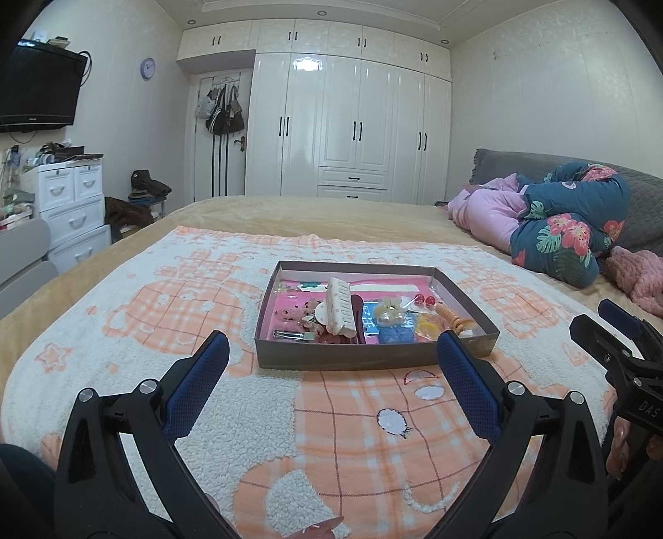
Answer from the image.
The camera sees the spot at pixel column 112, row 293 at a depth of 12.6 inches.
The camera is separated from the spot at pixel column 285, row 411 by 7.8 inches.
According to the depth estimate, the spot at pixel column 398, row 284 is 18.6 inches from the camera.
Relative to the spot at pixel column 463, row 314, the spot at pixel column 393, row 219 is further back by 32.5 inches.
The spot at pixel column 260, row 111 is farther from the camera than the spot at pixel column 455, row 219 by 43.5 inches.
